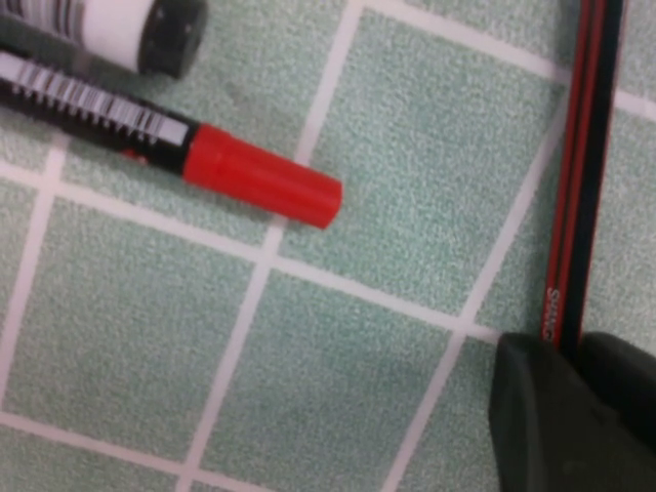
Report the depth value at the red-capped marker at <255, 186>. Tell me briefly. 9.2 centimetres from the camera.
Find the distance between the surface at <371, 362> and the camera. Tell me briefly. It's roughly 11.3 centimetres from the lens.
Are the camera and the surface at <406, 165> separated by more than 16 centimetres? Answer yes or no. No.
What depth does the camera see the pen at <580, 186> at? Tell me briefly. I'd estimate 10.1 centimetres.
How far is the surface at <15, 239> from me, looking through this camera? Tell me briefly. Close to 10.3 centimetres.
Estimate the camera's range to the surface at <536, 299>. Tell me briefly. Depth: 11.1 centimetres.
